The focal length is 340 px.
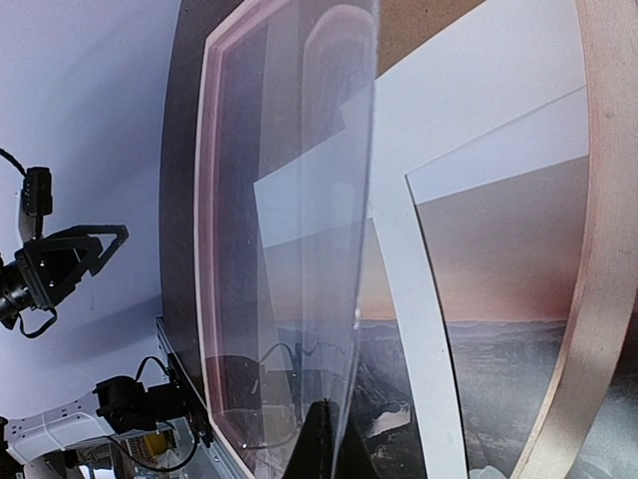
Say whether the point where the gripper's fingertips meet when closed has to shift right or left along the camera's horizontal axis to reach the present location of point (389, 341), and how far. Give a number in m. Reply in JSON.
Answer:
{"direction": "right", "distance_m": 0.030}

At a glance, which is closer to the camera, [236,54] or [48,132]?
[236,54]

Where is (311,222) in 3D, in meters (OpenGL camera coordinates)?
(-0.007, 0.009, -0.195)

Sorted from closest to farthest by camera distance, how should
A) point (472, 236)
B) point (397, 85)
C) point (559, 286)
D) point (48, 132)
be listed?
point (559, 286)
point (472, 236)
point (397, 85)
point (48, 132)

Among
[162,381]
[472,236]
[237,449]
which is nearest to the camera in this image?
[472,236]

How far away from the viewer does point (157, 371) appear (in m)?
0.642

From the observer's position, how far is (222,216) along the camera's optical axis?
11.60 inches

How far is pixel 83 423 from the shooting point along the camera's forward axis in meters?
0.361

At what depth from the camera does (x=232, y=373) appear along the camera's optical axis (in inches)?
12.28

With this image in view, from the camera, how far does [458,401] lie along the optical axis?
12.5cm

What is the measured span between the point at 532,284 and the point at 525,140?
0.050 metres

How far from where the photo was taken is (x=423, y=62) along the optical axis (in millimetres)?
127

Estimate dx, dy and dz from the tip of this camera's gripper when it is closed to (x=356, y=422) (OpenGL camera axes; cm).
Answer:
(1.7, -5.3, -8.5)

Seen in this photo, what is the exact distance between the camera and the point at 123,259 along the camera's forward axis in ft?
1.846

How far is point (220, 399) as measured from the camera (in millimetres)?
347

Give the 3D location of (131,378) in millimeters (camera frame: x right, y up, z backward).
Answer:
(-310, -227, -451)

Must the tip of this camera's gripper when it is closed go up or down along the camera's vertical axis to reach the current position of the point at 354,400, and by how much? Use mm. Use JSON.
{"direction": "down", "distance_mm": 38}

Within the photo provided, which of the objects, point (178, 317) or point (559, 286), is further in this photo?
point (178, 317)

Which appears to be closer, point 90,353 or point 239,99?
point 239,99

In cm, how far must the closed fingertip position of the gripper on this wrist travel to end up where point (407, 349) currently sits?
6.6

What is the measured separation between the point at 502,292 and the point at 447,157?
56 mm

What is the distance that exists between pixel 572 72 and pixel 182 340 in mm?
551

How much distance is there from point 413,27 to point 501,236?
9.8cm

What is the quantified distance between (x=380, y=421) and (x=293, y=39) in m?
0.237

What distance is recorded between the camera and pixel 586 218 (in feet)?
0.277

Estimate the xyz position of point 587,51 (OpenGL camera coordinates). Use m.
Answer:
(0.086, 0.061, -0.075)

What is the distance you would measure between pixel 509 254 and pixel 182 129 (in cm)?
42.4
